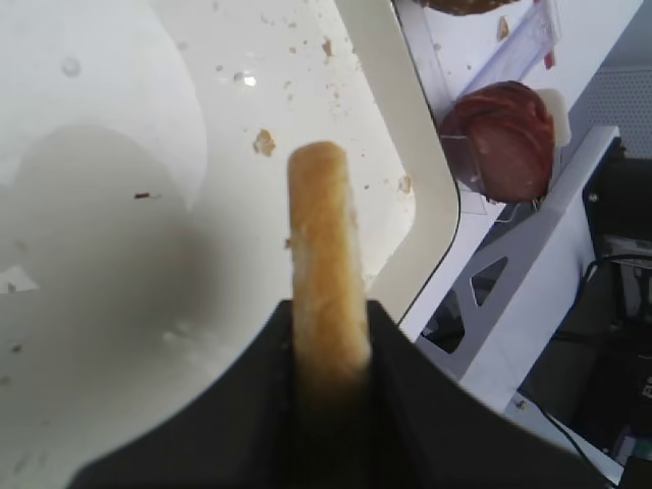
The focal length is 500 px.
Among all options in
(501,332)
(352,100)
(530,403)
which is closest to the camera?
(352,100)

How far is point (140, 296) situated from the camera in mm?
182

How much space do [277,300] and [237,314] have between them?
0.072 ft

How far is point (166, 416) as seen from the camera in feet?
0.649

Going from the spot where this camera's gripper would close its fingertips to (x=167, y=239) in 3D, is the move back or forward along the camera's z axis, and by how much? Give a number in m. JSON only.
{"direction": "forward", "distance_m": 0.065}

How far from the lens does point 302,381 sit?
0.308ft

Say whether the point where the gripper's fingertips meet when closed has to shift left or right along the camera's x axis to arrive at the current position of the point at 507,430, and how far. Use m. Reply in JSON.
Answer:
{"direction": "right", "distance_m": 0.022}

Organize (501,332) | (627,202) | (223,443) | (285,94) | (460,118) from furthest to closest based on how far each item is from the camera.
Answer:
(501,332) > (627,202) > (460,118) > (285,94) > (223,443)

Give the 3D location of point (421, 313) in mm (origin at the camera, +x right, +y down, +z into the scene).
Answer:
(61, 59, 322)

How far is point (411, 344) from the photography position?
93 mm

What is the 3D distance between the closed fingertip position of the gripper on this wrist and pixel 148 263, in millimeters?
91

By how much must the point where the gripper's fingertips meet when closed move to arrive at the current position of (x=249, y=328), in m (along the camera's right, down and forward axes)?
(-0.035, 0.019, 0.099)

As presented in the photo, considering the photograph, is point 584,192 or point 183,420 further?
point 584,192

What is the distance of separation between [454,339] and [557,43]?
29.1 cm

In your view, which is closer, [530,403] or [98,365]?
[98,365]

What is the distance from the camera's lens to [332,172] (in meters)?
0.105

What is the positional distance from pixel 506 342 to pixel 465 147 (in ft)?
0.981

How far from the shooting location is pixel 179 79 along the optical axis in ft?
0.595

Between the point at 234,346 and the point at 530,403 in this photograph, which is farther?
the point at 530,403

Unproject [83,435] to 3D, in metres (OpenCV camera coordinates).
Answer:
(-0.085, 0.074, 0.175)

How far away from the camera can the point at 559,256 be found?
0.440 metres

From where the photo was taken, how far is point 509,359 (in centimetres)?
52.2

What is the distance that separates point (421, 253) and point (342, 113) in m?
0.094

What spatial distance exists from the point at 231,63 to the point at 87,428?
14.3cm

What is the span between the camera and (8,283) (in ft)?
0.499

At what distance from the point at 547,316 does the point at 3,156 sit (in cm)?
47.7

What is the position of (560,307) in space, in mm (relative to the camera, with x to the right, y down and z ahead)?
(226, 83, 487)
